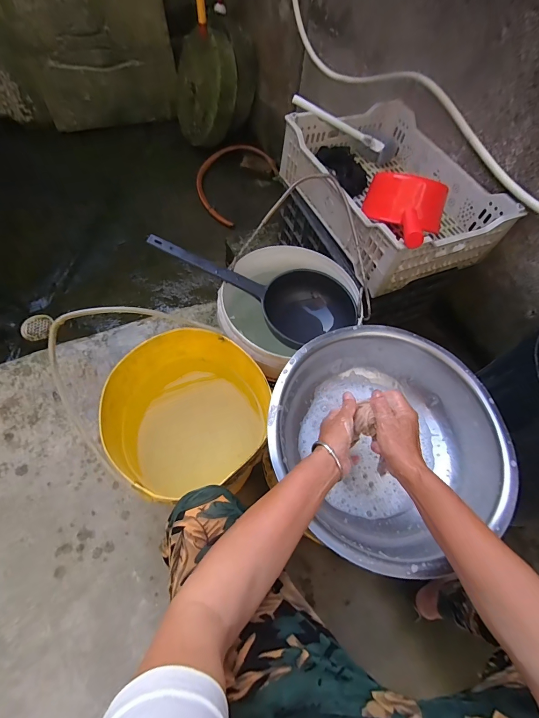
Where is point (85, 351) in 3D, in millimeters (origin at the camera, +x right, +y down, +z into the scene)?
(-550, -22, 994)

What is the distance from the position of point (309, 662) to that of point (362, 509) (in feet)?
0.715

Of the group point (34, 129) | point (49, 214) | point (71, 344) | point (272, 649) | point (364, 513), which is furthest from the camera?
point (34, 129)

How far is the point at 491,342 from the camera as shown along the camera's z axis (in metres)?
1.011

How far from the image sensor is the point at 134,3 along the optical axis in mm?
1521

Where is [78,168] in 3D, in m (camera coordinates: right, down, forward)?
(-0.994, -0.994, 1.725)

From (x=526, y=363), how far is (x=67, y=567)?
3.412 ft

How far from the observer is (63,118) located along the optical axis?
1.717 meters

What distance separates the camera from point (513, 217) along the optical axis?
0.760 meters

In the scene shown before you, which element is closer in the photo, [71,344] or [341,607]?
[341,607]

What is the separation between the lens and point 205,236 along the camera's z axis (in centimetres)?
155.1

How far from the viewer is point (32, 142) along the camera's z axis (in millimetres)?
1735

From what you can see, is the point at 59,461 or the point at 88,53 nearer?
the point at 59,461

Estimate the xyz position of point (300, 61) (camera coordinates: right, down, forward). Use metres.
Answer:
(0.122, -1.165, 1.300)

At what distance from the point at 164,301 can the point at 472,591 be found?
4.208 feet

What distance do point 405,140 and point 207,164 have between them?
0.984 m

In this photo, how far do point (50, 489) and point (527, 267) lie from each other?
1323mm

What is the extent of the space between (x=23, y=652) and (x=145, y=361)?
0.636 metres

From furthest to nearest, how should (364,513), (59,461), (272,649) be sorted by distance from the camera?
(59,461), (364,513), (272,649)

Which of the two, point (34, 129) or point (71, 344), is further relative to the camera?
point (34, 129)

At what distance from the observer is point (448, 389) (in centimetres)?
56.9

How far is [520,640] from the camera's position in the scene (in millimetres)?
298

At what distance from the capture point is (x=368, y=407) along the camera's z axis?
478 millimetres
